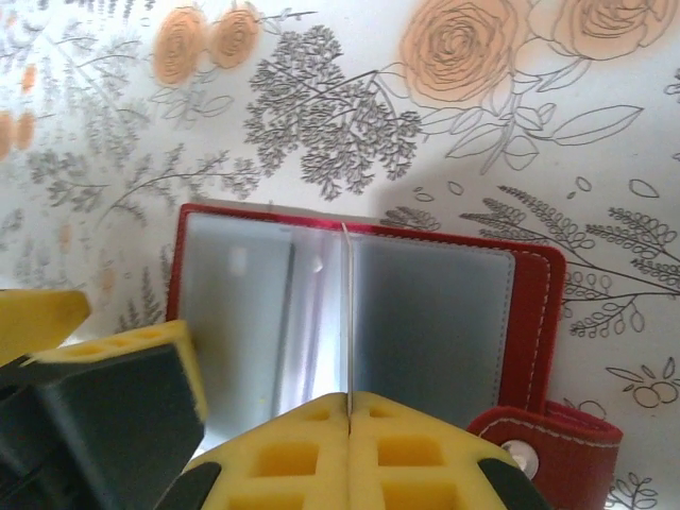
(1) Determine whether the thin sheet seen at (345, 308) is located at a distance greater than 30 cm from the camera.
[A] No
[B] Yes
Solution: A
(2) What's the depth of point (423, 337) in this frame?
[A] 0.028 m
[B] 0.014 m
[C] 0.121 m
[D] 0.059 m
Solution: C
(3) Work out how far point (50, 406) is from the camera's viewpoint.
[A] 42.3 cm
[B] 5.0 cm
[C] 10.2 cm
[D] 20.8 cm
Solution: C
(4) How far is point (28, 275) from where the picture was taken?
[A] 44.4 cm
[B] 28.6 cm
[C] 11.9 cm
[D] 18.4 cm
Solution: B
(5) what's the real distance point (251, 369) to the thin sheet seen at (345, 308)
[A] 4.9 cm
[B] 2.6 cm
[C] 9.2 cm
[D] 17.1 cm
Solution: A
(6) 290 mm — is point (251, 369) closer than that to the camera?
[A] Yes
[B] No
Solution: A
